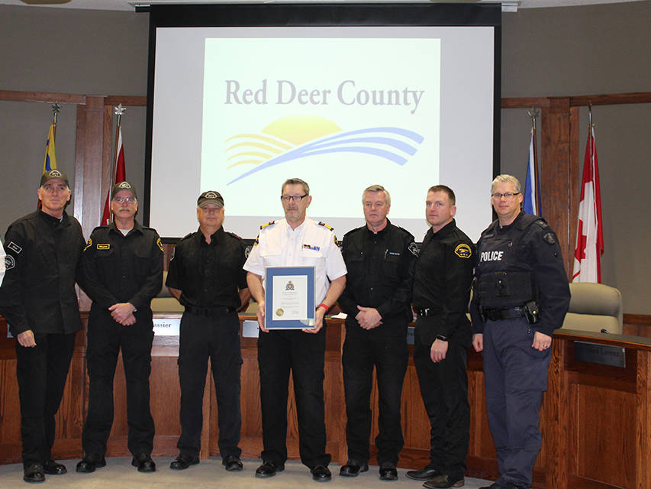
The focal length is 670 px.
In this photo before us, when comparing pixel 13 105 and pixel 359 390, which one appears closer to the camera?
pixel 359 390

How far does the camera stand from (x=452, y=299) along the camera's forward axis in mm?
3970

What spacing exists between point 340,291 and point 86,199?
3606 mm

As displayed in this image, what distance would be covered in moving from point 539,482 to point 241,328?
2.14 metres

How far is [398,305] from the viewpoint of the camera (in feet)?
13.3

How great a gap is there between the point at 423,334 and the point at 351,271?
583mm

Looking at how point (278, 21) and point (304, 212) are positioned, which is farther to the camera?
point (278, 21)

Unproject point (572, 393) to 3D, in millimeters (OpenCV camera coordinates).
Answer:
(1426, 858, 3917)

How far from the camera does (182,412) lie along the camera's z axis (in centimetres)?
426

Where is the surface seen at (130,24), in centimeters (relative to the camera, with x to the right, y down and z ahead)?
(-198, -223, 670)

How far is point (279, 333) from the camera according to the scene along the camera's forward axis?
4.12 metres

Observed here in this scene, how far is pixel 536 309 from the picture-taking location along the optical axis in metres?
3.65

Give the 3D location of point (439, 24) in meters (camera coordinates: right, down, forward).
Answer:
(1.04, -2.02, 6.19)

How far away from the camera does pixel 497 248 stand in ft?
12.6

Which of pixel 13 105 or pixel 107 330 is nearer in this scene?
pixel 107 330

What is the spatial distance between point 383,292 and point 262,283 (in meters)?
0.78

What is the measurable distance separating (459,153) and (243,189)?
2.00m

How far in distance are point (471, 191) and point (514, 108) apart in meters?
1.12

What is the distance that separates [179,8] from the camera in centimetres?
632

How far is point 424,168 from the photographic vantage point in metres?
6.11

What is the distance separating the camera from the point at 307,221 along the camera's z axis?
422 centimetres
